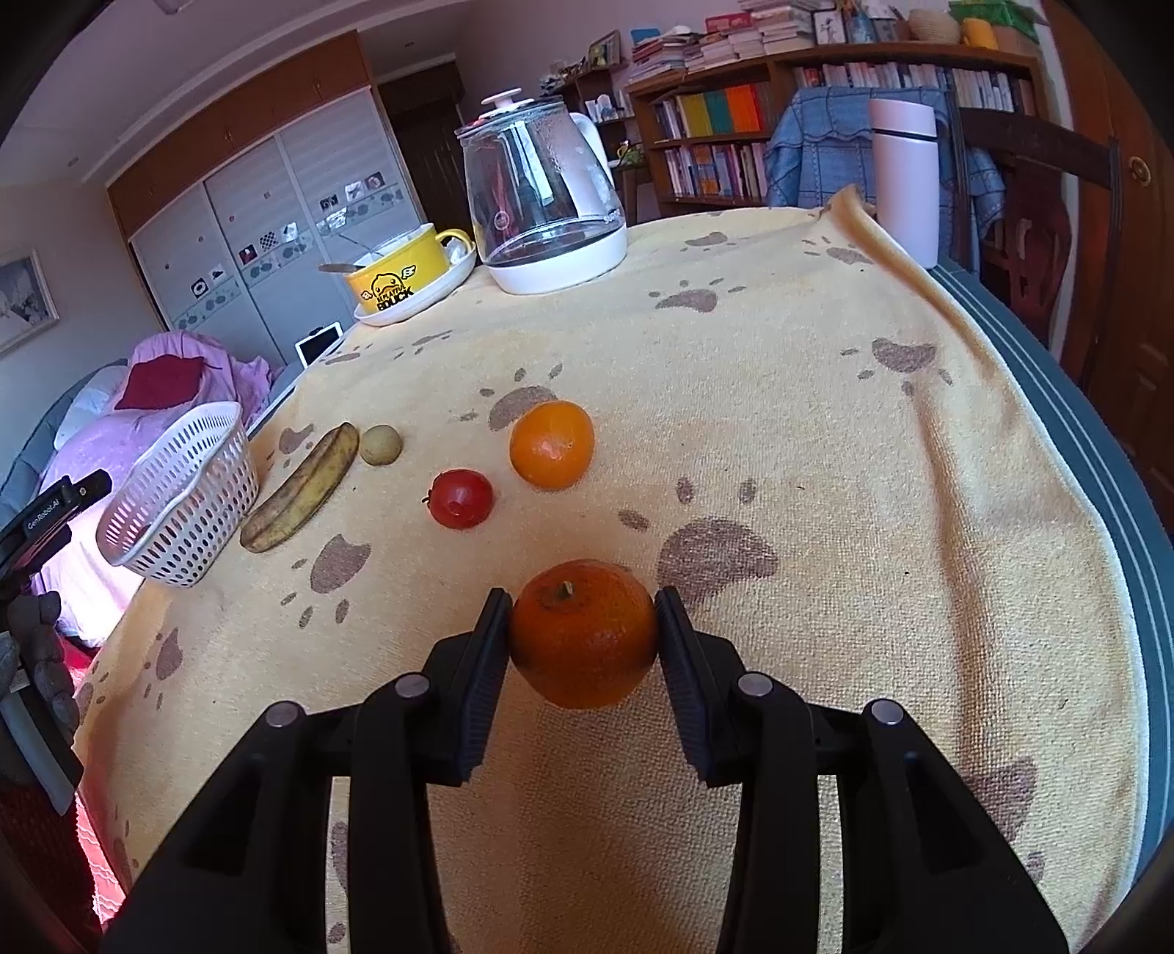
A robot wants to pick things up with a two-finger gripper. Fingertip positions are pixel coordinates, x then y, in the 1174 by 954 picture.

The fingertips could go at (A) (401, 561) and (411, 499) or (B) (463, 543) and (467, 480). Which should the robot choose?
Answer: B

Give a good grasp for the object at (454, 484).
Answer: [[473, 550], [485, 468]]

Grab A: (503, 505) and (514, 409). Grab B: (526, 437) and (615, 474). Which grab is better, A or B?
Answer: B

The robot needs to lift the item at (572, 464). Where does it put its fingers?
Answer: [[497, 487], [621, 436]]

